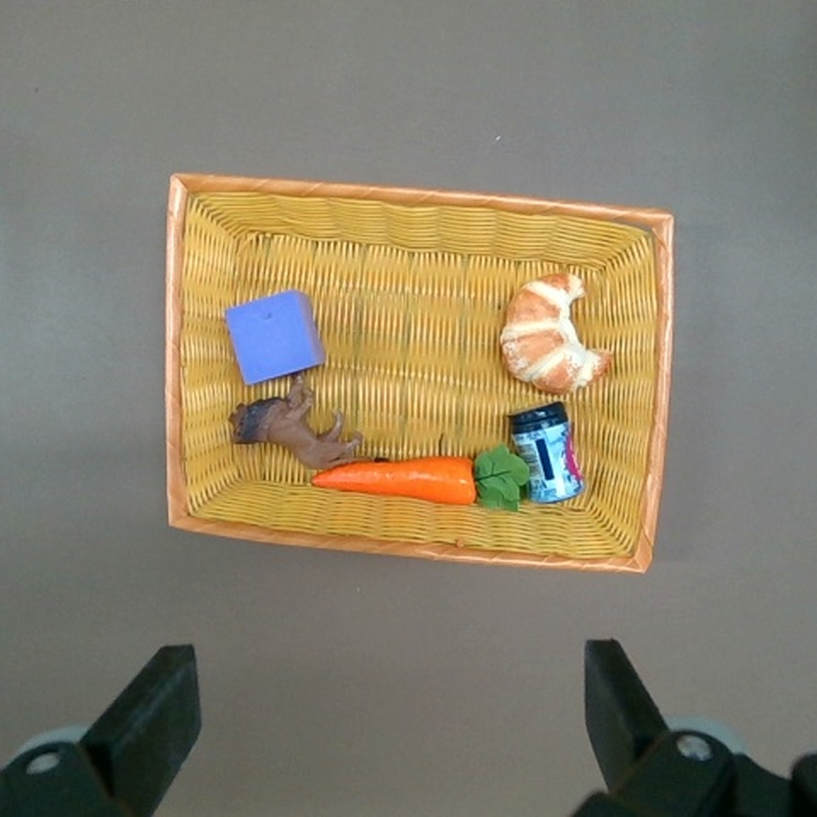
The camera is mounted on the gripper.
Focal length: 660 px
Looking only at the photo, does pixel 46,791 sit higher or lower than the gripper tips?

lower

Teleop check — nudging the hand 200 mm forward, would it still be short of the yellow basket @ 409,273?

yes

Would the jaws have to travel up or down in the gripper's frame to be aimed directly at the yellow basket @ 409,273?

up

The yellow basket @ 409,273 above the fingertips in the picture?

yes

